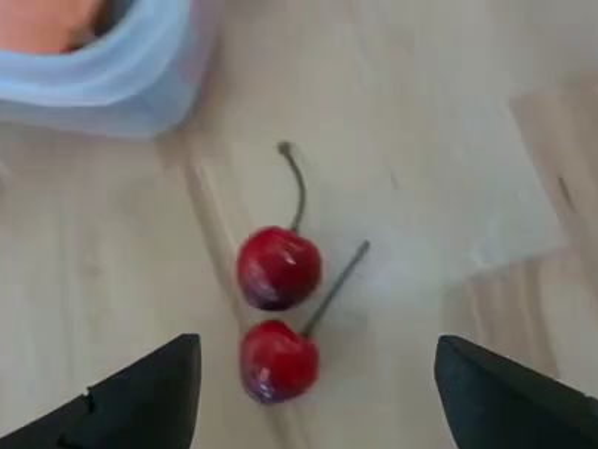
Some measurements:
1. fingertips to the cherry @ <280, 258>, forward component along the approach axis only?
33 mm
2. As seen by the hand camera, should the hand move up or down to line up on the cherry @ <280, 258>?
up
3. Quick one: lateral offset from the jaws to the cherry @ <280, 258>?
left: 9 mm
